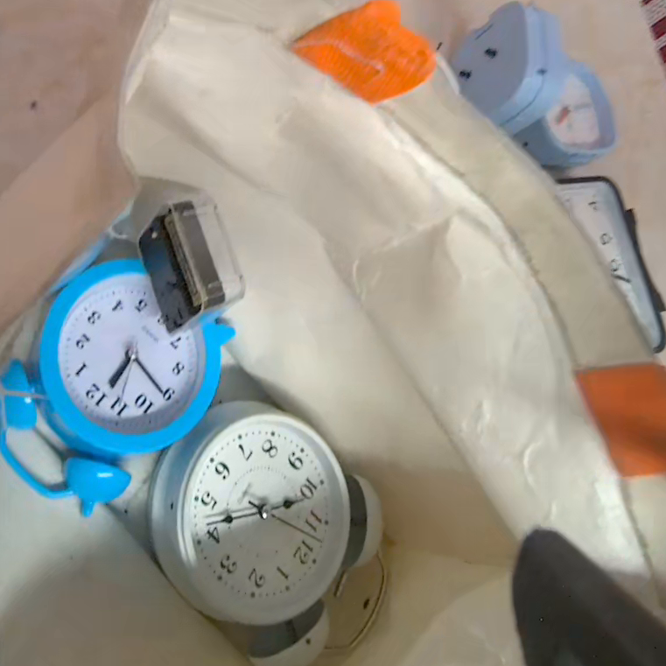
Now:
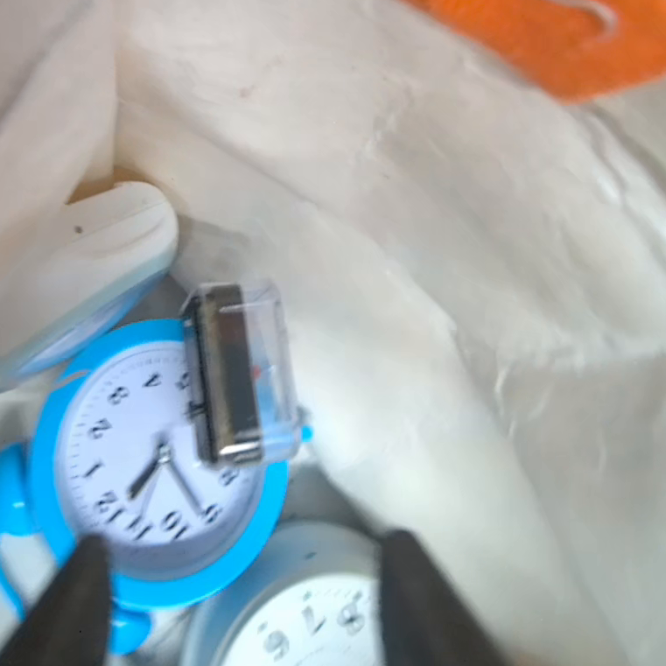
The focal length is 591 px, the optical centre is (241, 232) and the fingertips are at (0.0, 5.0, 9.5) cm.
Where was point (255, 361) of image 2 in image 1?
[210, 244]
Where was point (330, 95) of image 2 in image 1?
[253, 100]
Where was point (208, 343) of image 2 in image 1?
[176, 238]
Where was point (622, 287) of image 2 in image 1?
[408, 193]
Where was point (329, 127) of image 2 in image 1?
[250, 120]
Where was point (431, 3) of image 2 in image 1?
[308, 57]
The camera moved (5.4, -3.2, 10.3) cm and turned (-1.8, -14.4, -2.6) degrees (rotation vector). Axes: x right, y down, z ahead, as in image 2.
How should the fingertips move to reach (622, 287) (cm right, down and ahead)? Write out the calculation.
In image 1: (408, 193)
Lens distortion: small, but non-square pixels can throw off triangulation
Depth ≈ 13.0 cm
Right of the camera = (x − centre x) × depth ÷ focal length = (622 − 241) × 13.0 ÷ 591 = 8.4 cm
Down from the camera = (y − centre y) × depth ÷ focal length = (287 − 232) × 13.0 ÷ 591 = 1.2 cm
Offset = (right, down, depth) − fingertips = (8.4, 1.2, 13.0) − (0.0, 5.0, 9.5) = (8.4, -3.8, 3.5) cm
Between the fingers? no
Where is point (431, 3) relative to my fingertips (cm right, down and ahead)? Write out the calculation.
In image 1: (308, 57)
Lens distortion: small, but non-square pixels can throw off triangulation
Depth ≈ 10.0 cm
Right of the camera ≈ 3.2 cm
Down from the camera ≈ -3.6 cm
Offset = (right, down, depth) − fingertips = (3.2, -3.6, 10.0) − (0.0, 5.0, 9.5) = (3.2, -8.6, 0.5) cm
Between the fingers? no
